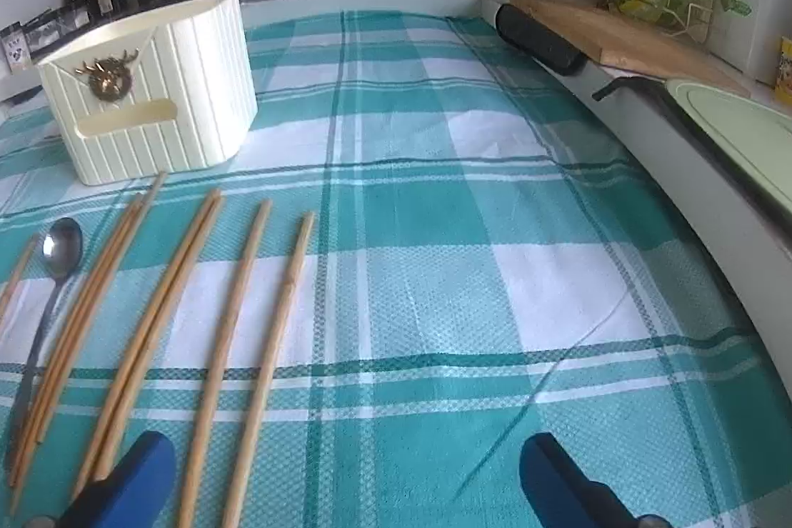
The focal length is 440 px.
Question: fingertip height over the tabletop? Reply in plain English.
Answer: I'd estimate 0.044 m.

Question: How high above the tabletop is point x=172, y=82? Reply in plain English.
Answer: It's 0.077 m up.

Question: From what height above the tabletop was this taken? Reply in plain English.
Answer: The camera is at 0.166 m.

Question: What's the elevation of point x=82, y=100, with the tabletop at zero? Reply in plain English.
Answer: Its height is 0.081 m.

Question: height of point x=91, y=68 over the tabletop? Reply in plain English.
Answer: Its height is 0.105 m.

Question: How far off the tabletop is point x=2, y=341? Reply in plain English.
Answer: Its height is 0.000 m.

